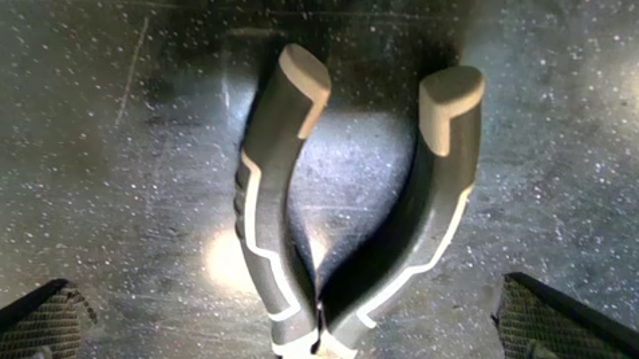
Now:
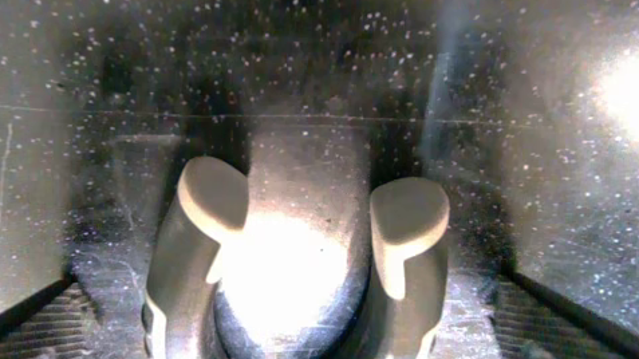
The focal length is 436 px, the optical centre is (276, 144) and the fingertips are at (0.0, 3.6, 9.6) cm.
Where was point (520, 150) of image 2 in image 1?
[539, 47]
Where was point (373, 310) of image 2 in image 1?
[417, 182]
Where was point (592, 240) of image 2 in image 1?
[595, 131]
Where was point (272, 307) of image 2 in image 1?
[331, 192]
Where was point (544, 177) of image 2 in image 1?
[557, 72]
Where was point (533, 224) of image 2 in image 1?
[547, 115]
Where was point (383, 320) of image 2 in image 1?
[429, 182]
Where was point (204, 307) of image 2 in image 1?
[290, 166]
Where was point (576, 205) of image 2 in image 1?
[582, 98]
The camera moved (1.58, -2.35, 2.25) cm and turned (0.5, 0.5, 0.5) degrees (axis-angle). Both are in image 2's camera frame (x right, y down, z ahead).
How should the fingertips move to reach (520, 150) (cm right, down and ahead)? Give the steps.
In image 1: (539, 47)
Lens distortion: small
Corrected for the turn = (539, 47) rotated by (-0.5, -0.5, -0.5) degrees = (533, 49)
Disparity in y = 49 − 150 = -101 px
Pixels from centre = 49 − 144 = -95 px
Depth = (focal length × move down − pixels from centre × move ahead) / disparity = (436 × (-2.35) − (-95) × 2.25) / (-101) = (-1024.6 − (-213.75)) / (-101) = -810.85 / (-101) = 8.0 cm
Right of the camera = (x − centre x) × depth / focal length = (520 − 276) × 8.0 / 436 = 4.5 cm
Down from the camera = (y − centre y) × depth / focal length = (150 − 144) × 8.0 / 436 = 0.1 cm
Offset = (right, down, depth) − fingertips = (4.5, 0.1, 8.0) − (0.0, 3.6, 9.6) = (4.5, -3.5, -1.6) cm
Between the fingers? no
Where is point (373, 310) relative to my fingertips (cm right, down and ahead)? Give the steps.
In image 1: (417, 182)
Lens distortion: small
Corrected for the turn = (417, 182) rotated by (-0.5, -0.5, -0.5) degrees = (413, 185)
Disparity in y = 185 − 310 = -125 px
Pixels from centre = 185 − 144 = 41 px
Depth = (focal length × move down − pixels from centre × move ahead) / disparity = (436 × (-2.35) − 41 × 2.25) / (-125) = (-1024.6 − 92.25) / (-125) = -1116.85 / (-125) = 8.9 cm
Right of the camera = (x − centre x) × depth / focal length = (373 − 276) × 8.9 / 436 = 2.0 cm
Down from the camera = (y − centre y) × depth / focal length = (310 − 144) × 8.9 / 436 = 3.4 cm
Offset = (right, down, depth) − fingertips = (2.0, 3.4, 8.9) − (0.0, 3.6, 9.6) = (2.0, -0.2, -0.7) cm
Between the fingers? yes
